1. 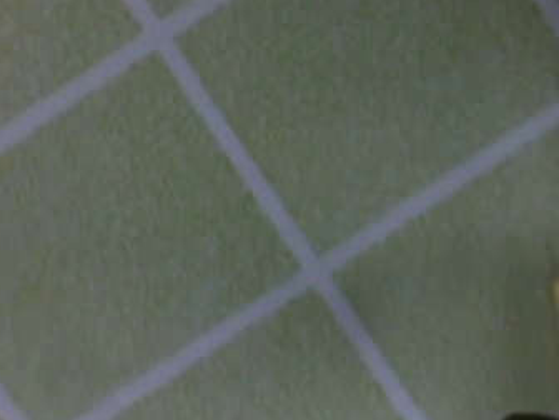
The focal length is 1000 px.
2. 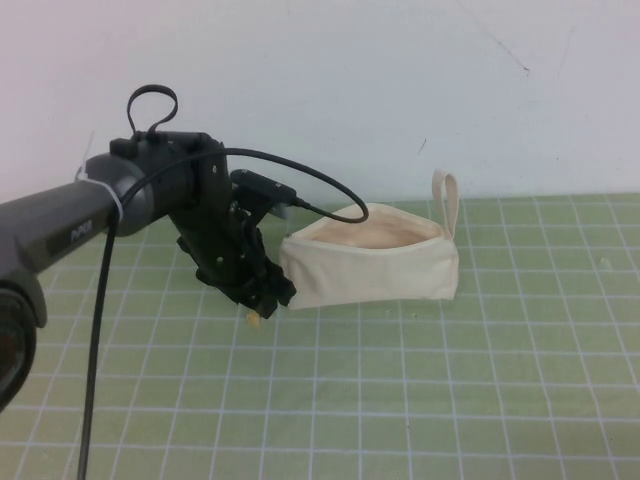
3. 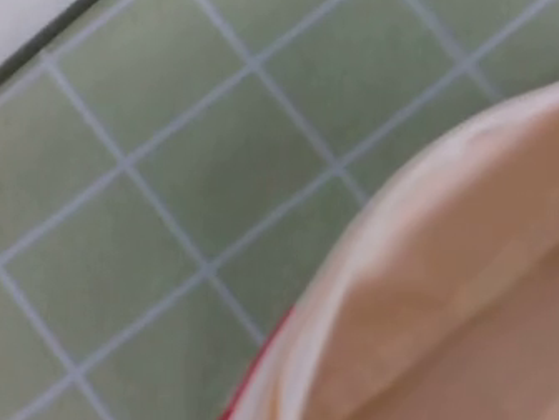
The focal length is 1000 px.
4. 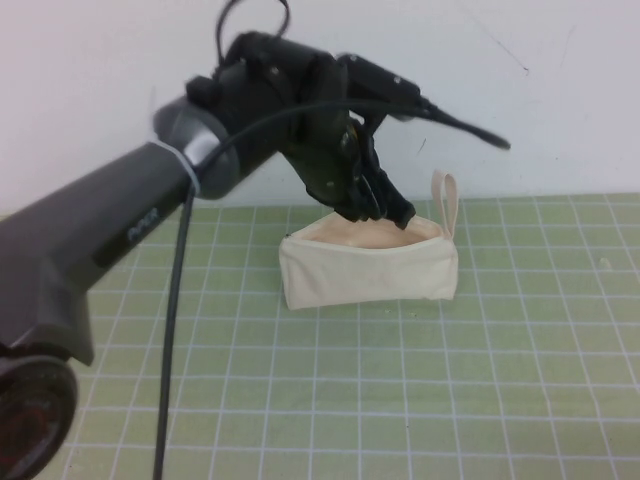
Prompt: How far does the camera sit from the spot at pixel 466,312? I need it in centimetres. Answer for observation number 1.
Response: 15.9 centimeters

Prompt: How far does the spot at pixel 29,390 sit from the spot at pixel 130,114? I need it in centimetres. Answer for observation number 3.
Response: 9.6 centimeters

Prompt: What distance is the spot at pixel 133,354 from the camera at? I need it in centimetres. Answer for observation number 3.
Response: 32.2 centimeters

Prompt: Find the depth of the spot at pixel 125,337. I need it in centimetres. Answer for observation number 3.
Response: 32.4 centimeters

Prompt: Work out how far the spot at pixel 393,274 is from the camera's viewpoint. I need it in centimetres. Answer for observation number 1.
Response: 15.8 centimeters

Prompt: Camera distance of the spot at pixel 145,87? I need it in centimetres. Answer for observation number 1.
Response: 15.6 centimeters

